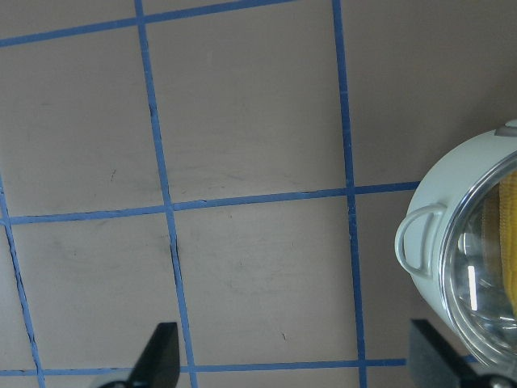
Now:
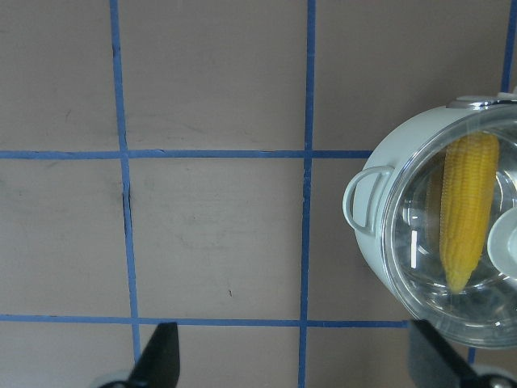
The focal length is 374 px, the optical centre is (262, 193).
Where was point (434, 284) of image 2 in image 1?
[499, 318]
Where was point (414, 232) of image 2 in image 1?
[472, 267]
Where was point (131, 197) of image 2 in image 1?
[178, 248]
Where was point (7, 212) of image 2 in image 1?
[64, 272]
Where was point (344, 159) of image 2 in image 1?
[389, 193]
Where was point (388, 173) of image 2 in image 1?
[440, 213]
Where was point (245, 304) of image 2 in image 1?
[300, 347]
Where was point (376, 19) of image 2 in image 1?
[408, 49]
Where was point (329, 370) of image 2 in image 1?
out of view
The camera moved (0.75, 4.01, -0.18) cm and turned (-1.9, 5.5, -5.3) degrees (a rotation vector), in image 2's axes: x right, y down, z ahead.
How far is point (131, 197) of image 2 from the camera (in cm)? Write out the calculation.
Match in image 1: (178, 248)
Lens distortion: small
Without the rotation = (178, 248) rotated by (1.9, -5.5, 5.3) degrees = (135, 227)
Disparity in y = 227 - 197 = 30 px
Pixels from centre = 227 - 193 = 34 px
Depth = (focal length · move down - pixels from centre · move ahead) / disparity = (374 · 4.01 - 34 · (-0.18)) / 30 = (1499.74 - (-6.12)) / 30 = 1505.86 / 30 = 50.2 cm
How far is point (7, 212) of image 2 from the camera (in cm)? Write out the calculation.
Match in image 1: (64, 272)
Lens distortion: small
Without the rotation = (64, 272) rotated by (1.9, -5.5, 5.3) degrees = (10, 242)
Disparity in y = 242 - 212 = 30 px
Pixels from centre = 242 - 193 = 49 px
Depth = (focal length · move down - pixels from centre · move ahead) / disparity = (374 · 4.01 - 49 · (-0.18)) / 30 = (1499.74 - (-8.82)) / 30 = 1508.56 / 30 = 50.3 cm
